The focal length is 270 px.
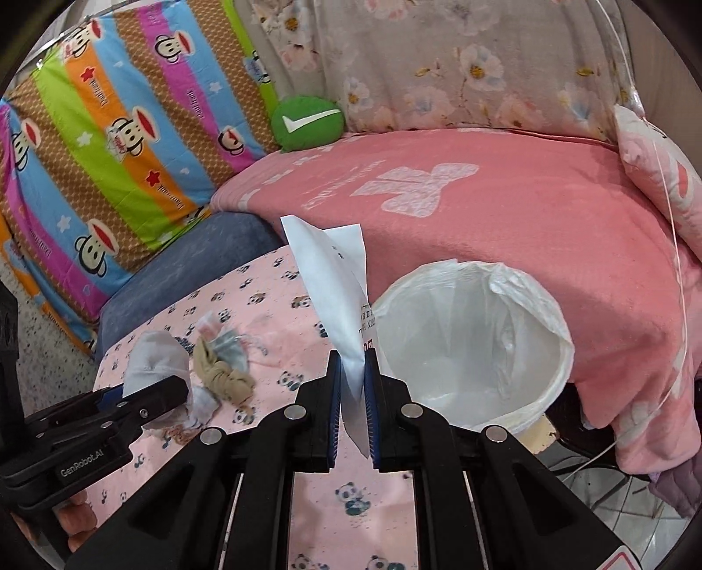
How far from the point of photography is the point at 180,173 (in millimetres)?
848

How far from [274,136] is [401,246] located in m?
1.07

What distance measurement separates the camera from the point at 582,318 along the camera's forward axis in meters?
0.27

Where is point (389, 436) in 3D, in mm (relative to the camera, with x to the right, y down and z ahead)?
(11, 41, 71)

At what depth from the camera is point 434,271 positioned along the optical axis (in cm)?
36.7

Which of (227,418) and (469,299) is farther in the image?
(469,299)

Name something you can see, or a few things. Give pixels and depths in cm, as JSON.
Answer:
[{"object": "tan knotted cloth", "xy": [224, 372], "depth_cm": 31.0}, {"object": "sock", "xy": [153, 358], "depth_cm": 12.9}, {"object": "lined bin", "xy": [543, 303], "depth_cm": 27.0}, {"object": "white label", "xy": [335, 286], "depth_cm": 11.0}, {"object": "pink bed cover", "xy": [503, 219], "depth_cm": 37.0}, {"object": "bench", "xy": [351, 496], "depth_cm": 20.1}]

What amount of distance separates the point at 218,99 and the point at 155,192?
475 mm

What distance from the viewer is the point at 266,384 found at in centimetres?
32.2

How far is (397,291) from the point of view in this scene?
0.36 metres

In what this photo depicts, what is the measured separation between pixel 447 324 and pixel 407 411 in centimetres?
37.5

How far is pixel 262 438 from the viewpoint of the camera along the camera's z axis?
64 millimetres

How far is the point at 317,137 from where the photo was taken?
109.7 cm

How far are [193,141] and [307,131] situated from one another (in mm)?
516

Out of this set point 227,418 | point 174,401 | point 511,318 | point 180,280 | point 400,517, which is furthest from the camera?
point 180,280

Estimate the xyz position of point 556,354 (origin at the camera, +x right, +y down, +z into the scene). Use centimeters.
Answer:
(22.6, 6.5, 23.5)

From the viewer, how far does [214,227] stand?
2.891ft

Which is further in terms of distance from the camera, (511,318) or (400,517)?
(511,318)
